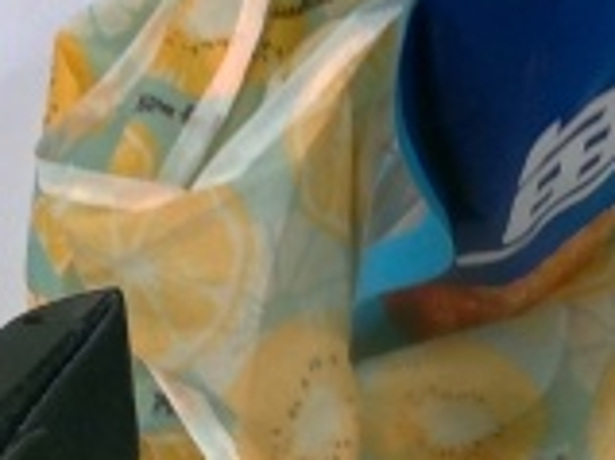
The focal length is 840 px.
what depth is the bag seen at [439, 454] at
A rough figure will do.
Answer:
Around 22 centimetres.
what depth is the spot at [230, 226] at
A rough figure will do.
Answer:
Around 18 centimetres.
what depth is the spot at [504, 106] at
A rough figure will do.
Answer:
Around 13 centimetres.
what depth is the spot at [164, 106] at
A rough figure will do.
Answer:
Around 21 centimetres.
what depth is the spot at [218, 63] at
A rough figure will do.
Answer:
Around 21 centimetres.
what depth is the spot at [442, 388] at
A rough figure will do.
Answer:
Around 21 centimetres.
